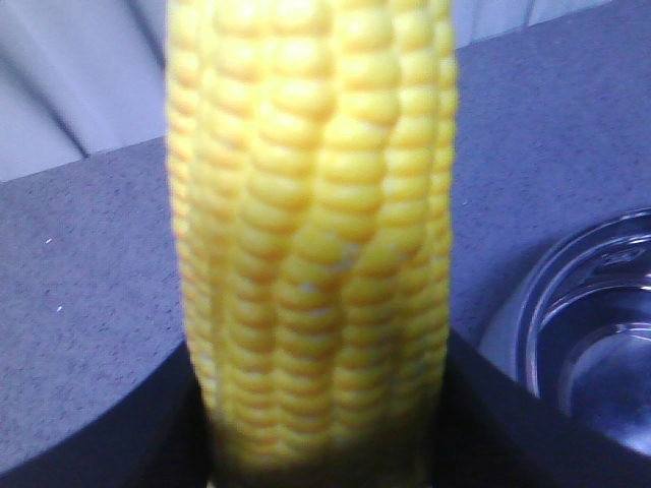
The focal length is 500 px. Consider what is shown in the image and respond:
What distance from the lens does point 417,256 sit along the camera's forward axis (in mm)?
78

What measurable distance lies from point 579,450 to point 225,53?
0.069 meters

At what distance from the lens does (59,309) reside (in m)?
0.491

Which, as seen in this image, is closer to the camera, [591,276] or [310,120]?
[310,120]

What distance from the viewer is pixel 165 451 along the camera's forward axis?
0.072 m

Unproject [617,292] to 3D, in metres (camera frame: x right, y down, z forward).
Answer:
(0.230, 0.052, 0.382)

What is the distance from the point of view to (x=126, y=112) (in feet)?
1.811

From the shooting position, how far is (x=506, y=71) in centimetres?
55.9

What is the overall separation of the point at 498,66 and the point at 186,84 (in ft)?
1.842

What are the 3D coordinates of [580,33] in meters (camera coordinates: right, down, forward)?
(0.306, -0.216, 0.578)

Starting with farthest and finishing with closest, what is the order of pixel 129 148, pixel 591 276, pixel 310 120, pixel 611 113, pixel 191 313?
pixel 129 148
pixel 611 113
pixel 591 276
pixel 191 313
pixel 310 120

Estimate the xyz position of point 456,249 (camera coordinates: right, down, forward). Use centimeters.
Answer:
(13.3, 2.4, 46.5)

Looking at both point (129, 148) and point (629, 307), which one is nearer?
point (629, 307)

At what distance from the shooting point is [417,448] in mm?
94

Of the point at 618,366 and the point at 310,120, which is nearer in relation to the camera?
the point at 310,120

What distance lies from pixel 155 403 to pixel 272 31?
0.195ft

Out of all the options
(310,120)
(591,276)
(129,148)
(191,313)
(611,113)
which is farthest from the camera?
(129,148)

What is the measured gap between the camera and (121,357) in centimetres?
46.0

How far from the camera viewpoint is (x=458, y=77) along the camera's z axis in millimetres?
563

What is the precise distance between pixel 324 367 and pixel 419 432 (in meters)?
0.026

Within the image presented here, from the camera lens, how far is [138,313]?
0.482m

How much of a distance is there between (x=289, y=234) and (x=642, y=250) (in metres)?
0.354

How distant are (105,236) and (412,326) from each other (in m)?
0.501
